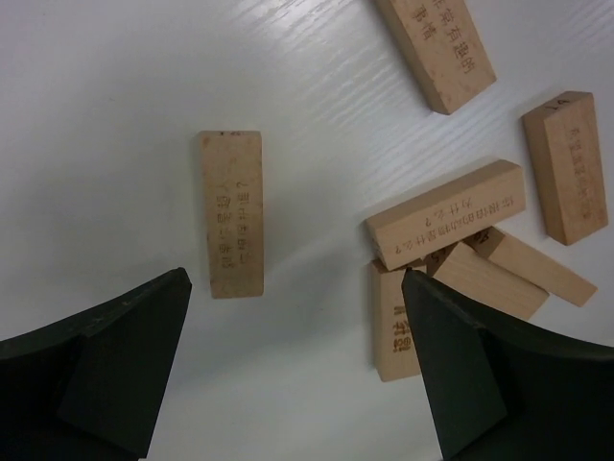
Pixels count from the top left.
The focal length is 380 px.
Question: The block at [445, 212] and the spot at [21, 352]: which is further from the camera? Return JSON.
Answer: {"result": "block at [445, 212]"}

Question: The spot at [179, 88] and the spot at [414, 133]: which is further from the camera? Return JSON.
Answer: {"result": "spot at [414, 133]"}

Question: The spot at [80, 62] and the spot at [301, 192]: which is further from the camera? Return JSON.
Answer: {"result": "spot at [301, 192]"}

Question: Is the separation between the spot at [582, 35] and the camera under 7cm? Return JSON.
Answer: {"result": false}

